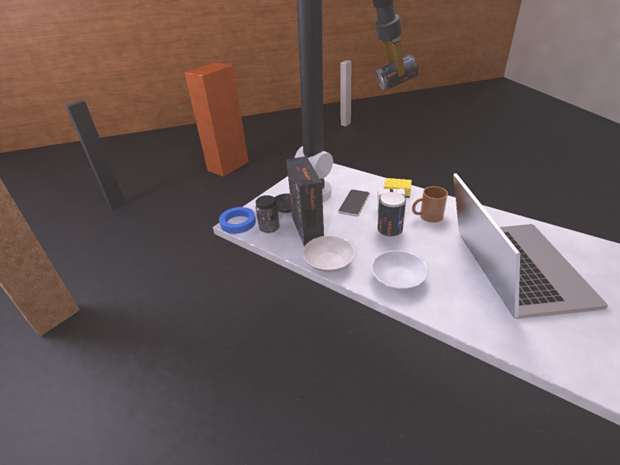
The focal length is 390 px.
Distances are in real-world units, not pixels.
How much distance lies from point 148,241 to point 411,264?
1841mm

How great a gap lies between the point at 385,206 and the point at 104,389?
1.362m

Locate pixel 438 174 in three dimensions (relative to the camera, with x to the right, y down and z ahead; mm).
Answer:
(924, -416, 2824)

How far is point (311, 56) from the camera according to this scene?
1.046m

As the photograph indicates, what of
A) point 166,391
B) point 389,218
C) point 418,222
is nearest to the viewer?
point 389,218

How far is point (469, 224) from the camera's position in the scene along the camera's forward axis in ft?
3.276

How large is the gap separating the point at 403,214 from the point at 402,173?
186.0 centimetres

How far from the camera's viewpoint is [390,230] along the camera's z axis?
111.6 centimetres

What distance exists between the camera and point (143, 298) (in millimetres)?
1990

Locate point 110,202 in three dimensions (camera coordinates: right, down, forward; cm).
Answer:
(-134.3, -20.1, 263.8)

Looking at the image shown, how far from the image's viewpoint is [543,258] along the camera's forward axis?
3.312 ft

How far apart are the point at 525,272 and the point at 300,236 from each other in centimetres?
59.4

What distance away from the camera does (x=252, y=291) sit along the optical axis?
6.521 feet

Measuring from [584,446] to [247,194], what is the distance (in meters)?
2.211

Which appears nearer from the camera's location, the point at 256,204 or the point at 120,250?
the point at 256,204

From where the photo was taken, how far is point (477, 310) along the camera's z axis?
0.901 metres

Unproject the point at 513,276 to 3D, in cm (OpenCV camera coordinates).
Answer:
(41.6, 8.9, 80.1)

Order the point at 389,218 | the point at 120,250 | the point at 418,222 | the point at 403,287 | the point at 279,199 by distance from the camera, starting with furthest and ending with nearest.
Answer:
the point at 120,250 → the point at 279,199 → the point at 418,222 → the point at 389,218 → the point at 403,287

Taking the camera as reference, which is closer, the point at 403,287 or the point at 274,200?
the point at 403,287

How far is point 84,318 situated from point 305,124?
59.40 inches

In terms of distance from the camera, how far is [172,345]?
1.749m

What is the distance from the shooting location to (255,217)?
1230 mm
